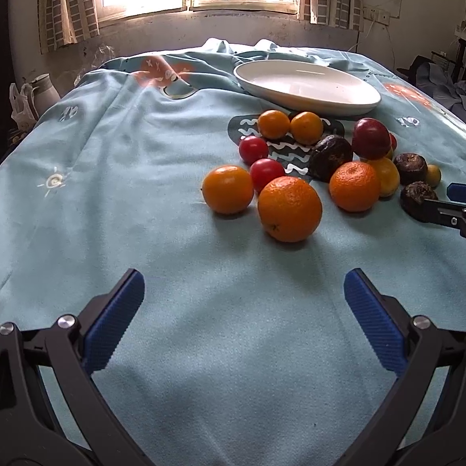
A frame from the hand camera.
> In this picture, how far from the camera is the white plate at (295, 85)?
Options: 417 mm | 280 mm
417 mm
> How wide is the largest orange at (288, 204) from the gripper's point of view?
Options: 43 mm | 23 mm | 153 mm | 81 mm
43 mm
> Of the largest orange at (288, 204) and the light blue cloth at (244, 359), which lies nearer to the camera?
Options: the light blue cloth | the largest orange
the light blue cloth
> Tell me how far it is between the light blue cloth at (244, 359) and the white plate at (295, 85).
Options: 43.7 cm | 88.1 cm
43.7 cm
